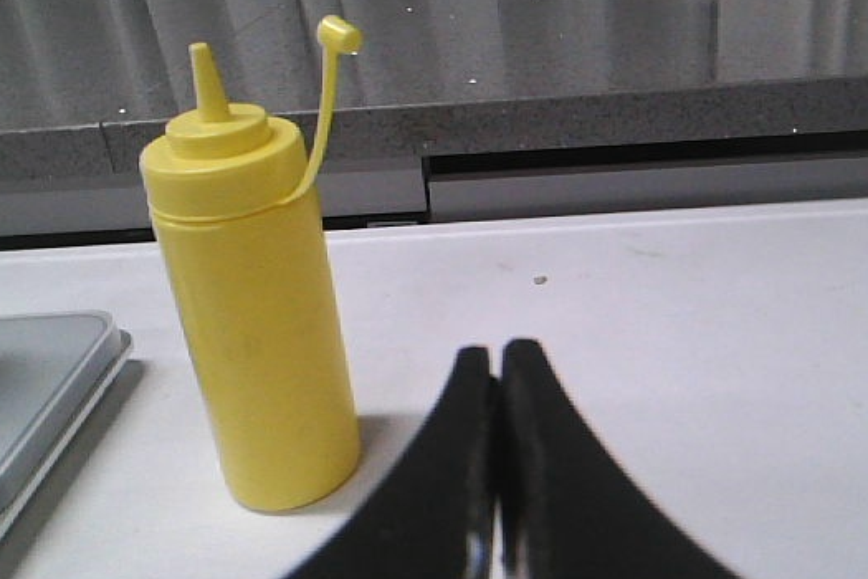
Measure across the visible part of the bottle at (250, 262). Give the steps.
Actual size ≈ 17.7 cm
Edge pixels: (249, 507), (251, 105)
Apparent size = sqrt((251 - 249)^2 + (507 - 105)^2) = 402 px
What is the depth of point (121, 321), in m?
0.526
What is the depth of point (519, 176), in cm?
61.4
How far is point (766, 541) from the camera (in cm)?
32.6
